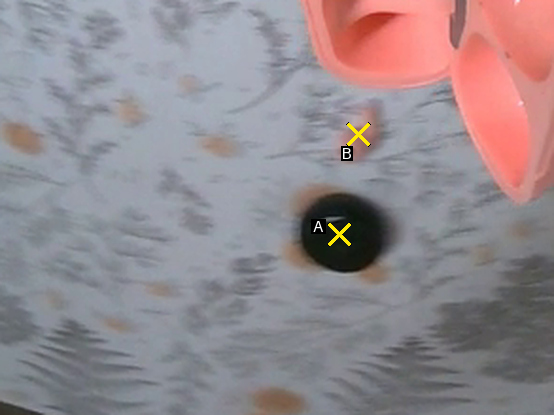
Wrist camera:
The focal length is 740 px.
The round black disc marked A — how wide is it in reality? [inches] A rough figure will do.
2 inches.
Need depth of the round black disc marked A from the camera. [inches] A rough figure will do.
15 inches.
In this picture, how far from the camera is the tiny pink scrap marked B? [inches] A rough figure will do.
14 inches.
